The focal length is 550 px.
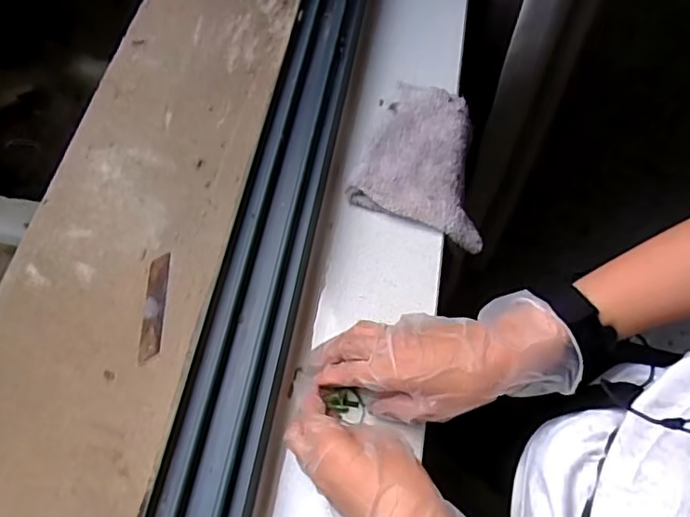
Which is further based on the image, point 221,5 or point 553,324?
point 221,5

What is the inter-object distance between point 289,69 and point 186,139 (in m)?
0.140

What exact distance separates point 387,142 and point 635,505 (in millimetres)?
373

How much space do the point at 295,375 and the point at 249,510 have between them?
0.340ft

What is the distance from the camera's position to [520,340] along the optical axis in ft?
1.215

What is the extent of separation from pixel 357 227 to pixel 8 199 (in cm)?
205.6

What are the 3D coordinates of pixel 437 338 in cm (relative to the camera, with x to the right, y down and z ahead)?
(6.6, 5.7, 39.5)

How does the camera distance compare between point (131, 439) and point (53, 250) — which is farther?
point (53, 250)

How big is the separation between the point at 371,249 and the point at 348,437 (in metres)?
0.192

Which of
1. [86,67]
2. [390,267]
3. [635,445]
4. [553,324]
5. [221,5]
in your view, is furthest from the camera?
[86,67]

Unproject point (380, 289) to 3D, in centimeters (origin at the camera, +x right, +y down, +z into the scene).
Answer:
(3.1, 2.7, 48.3)

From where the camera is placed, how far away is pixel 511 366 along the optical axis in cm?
36.8

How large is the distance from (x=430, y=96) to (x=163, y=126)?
28.6 centimetres

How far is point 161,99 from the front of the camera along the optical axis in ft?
1.996

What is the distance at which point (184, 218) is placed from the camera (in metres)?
0.549

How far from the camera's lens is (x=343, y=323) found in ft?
1.547

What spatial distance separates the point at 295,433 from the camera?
0.380 m

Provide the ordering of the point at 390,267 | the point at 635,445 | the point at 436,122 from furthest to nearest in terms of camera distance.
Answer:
the point at 436,122 → the point at 390,267 → the point at 635,445

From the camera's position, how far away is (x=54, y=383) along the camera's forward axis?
0.477 m

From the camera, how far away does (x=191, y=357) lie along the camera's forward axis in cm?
47.3

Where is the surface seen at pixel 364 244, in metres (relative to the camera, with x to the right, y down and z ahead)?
(0.018, -0.013, 0.503)

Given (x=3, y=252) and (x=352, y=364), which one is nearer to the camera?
(x=352, y=364)

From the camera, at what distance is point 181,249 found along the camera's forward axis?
21.04 inches
